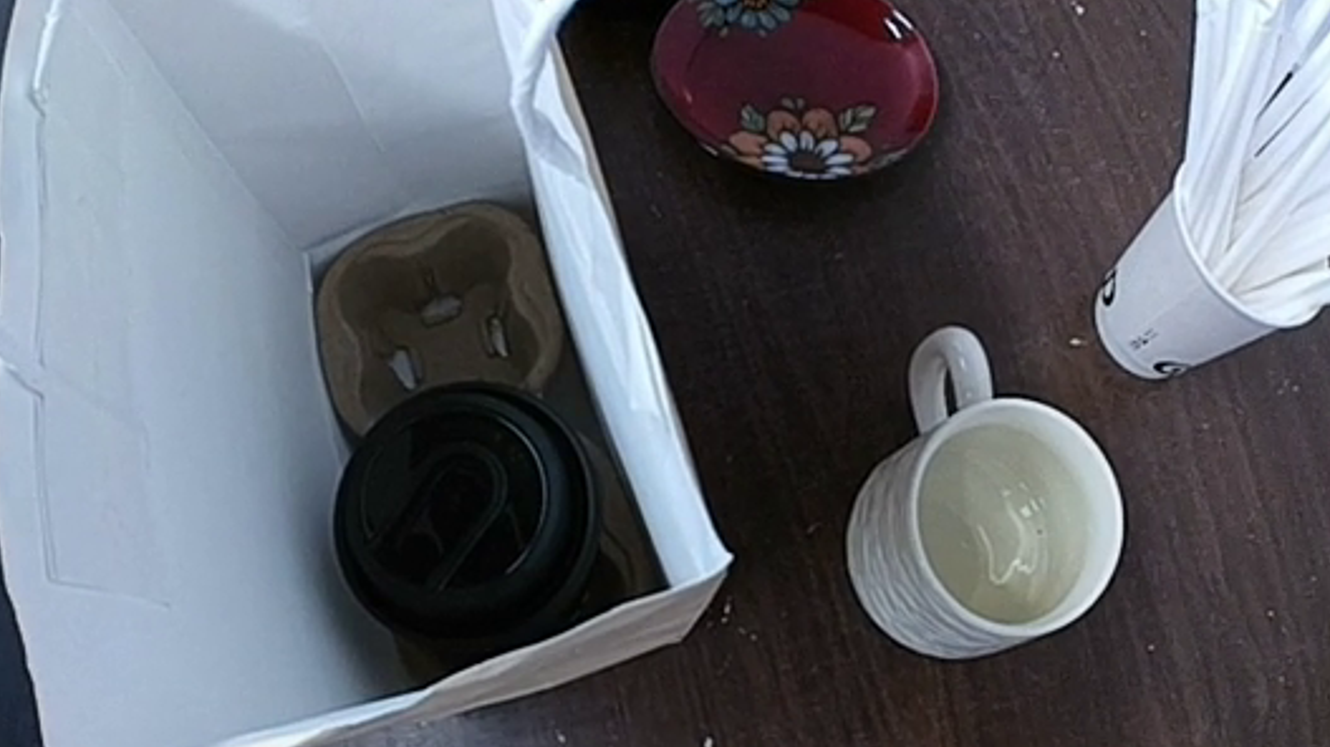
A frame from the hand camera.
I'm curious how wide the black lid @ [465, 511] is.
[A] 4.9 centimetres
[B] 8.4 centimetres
B
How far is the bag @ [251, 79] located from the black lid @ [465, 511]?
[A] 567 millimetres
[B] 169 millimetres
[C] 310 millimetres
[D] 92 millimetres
B
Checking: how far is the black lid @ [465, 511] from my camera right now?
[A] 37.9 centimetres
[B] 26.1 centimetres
B
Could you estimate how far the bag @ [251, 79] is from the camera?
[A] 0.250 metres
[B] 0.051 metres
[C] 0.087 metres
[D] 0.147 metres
A
